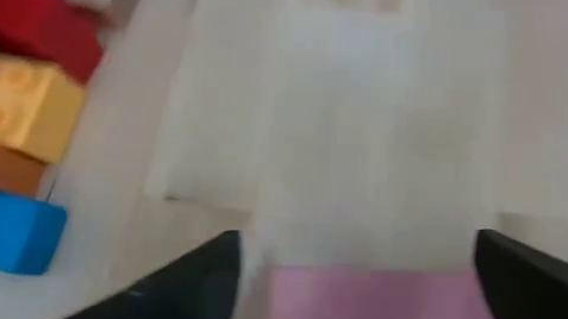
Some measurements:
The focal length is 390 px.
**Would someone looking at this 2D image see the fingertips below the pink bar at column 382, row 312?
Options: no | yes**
no

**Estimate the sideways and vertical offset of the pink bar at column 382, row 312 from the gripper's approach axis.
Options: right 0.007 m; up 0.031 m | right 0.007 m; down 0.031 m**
right 0.007 m; down 0.031 m

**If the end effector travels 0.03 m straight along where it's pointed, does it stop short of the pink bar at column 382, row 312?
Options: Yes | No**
No

